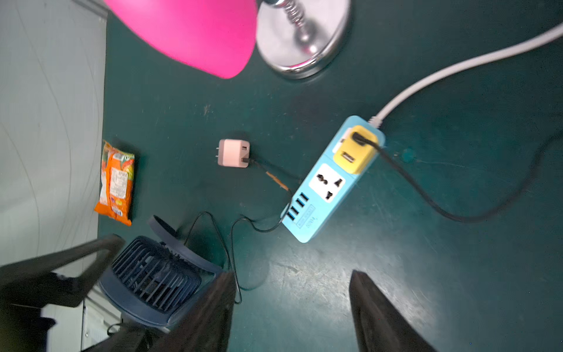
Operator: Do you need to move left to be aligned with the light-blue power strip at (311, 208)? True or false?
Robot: false
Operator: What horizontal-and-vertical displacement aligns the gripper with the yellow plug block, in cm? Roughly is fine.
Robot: 6 centimeters right and 2 centimeters up, then it's aligned.
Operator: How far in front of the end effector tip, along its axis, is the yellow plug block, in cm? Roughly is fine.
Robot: It's 11 centimeters.
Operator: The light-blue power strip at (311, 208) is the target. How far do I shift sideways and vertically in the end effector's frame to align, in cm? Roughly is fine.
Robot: To line the gripper up with the light-blue power strip at (311, 208) in its own frame, it should move 3 centimeters right and 6 centimeters down.
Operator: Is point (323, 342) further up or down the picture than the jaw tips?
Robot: In the picture, point (323, 342) appears further down.
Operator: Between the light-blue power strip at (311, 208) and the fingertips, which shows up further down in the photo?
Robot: The fingertips are further down in the photo.
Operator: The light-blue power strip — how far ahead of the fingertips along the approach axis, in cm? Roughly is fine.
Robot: Close to 14 centimeters.
